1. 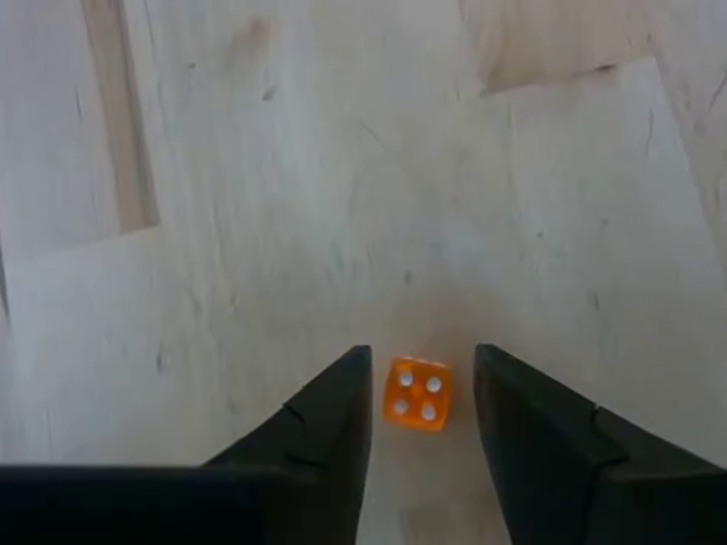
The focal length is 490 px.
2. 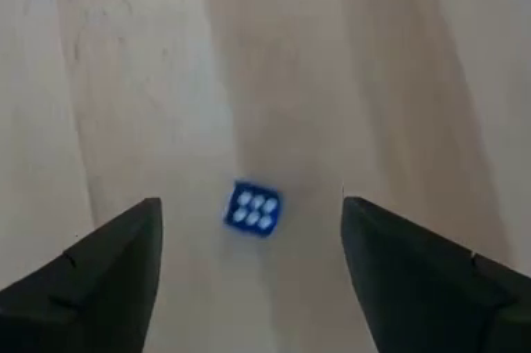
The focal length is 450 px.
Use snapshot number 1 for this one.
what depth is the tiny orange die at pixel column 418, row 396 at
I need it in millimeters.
About 111 mm.

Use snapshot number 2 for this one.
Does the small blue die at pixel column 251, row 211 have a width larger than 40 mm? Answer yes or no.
No.

